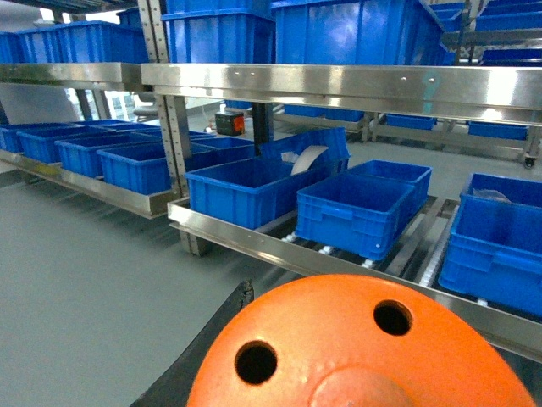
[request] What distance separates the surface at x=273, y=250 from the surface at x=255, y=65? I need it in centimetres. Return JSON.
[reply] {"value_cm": 60}
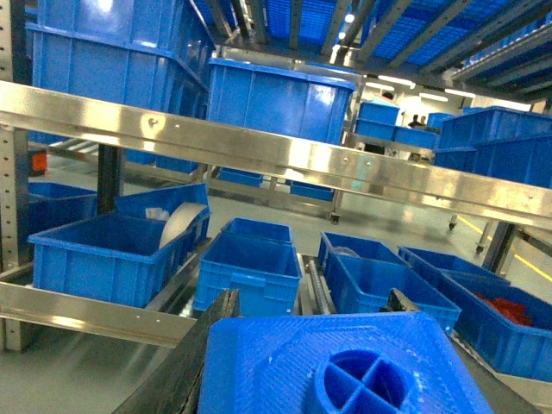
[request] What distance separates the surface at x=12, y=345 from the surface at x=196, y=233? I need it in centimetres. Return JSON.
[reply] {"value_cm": 79}
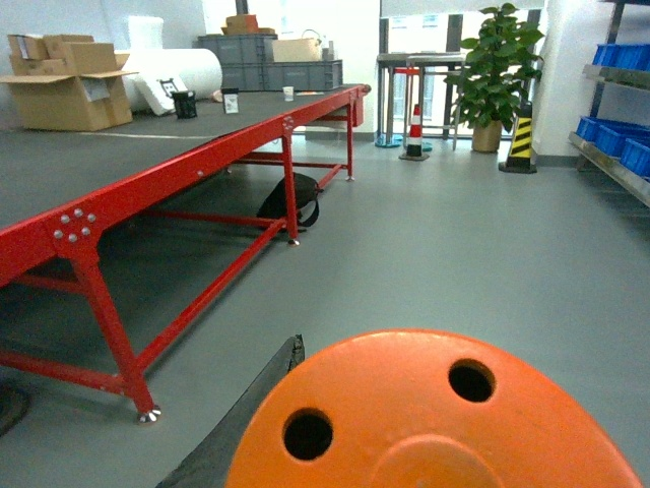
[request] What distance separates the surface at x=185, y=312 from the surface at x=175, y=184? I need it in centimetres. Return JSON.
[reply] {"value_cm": 60}
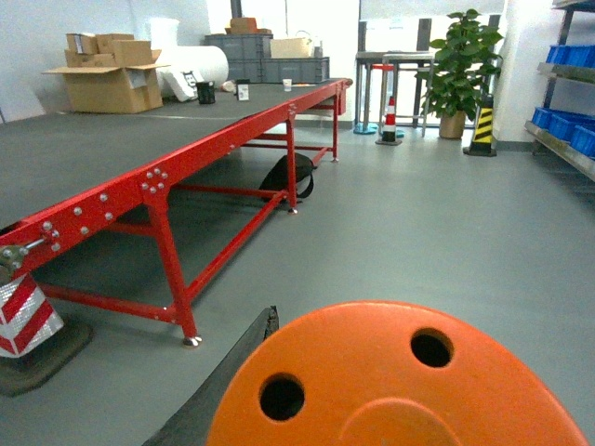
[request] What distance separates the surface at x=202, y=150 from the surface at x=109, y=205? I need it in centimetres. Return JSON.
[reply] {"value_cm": 53}
